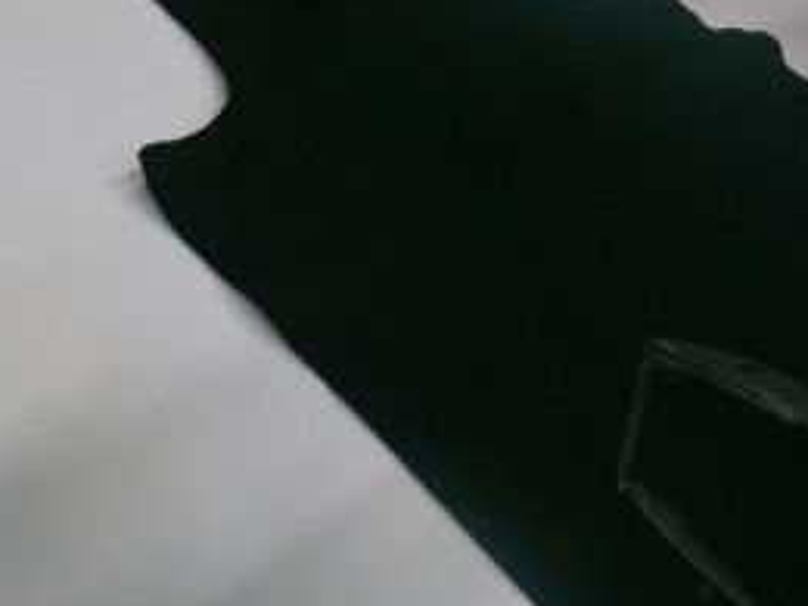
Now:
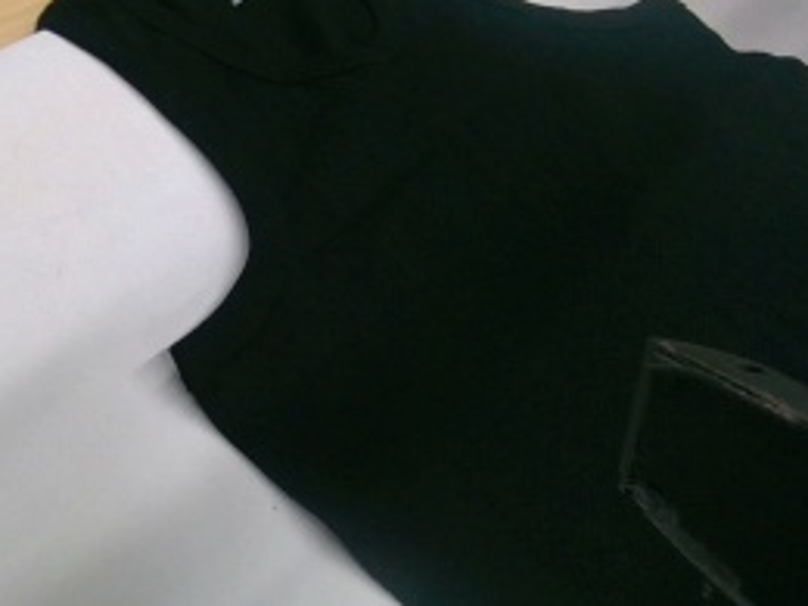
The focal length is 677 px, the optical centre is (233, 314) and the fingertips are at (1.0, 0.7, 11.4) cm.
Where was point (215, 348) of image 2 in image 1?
[184, 166]
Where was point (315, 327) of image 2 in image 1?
[278, 165]
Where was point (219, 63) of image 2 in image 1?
out of view
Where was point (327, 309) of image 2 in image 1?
[292, 153]
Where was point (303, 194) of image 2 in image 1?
[283, 72]
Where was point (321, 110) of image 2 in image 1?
[312, 21]
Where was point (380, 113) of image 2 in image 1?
[366, 30]
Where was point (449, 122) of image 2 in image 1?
[429, 44]
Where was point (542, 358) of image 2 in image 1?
[488, 214]
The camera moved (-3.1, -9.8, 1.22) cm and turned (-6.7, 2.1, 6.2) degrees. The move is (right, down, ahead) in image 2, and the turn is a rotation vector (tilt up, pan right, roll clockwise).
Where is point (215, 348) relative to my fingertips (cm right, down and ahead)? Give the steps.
In image 1: (184, 166)
Lens distortion: small
Corrected for the turn = (184, 166) rotated by (6.7, -2.1, -6.2) degrees = (136, 88)
Disparity in y = 88 − 348 = -260 px
Pixels from centre = 88 − 314 = -226 px
Depth = (focal length × move down − pixels from centre × move ahead) / disparity = (677 × (-9.8) − (-226) × 1.22) / (-260) = (-6634.6 − (-275.72)) / (-260) = -6358.88 / (-260) = 24.5 cm
Right of the camera = (x − centre x) × depth / focal length = (215 − 233) × 24.5 / 677 = -0.7 cm
Down from the camera = (y − centre y) × depth / focal length = (348 − 314) × 24.5 / 677 = 1.2 cm
From the fingertips = (right, down, depth) − fingertips = (-0.7, 1.2, 24.5) − (1.0, 0.7, 11.4) = (-1.7, 0.5, 13.1) cm
Between the fingers? no
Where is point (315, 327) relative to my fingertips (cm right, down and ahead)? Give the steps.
In image 1: (278, 165)
Lens distortion: small
Corrected for the turn = (278, 165) rotated by (6.7, -2.1, -6.2) degrees = (233, 77)
Disparity in y = 77 − 327 = -250 px
Pixels from centre = 77 − 314 = -237 px
Depth = (focal length × move down − pixels from centre × move ahead) / disparity = (677 × (-9.8) − (-237) × 1.22) / (-250) = (-6634.6 − (-289.14)) / (-250) = -6345.46 / (-250) = 25.4 cm
Right of the camera = (x − centre x) × depth / focal length = (315 − 233) × 25.4 / 677 = 3.1 cm
Down from the camera = (y − centre y) × depth / focal length = (327 − 314) × 25.4 / 677 = 0.5 cm
From the fingertips = (right, down, depth) − fingertips = (3.1, 0.5, 25.4) − (1.0, 0.7, 11.4) = (2.1, -0.2, 14.0) cm
Between the fingers? no
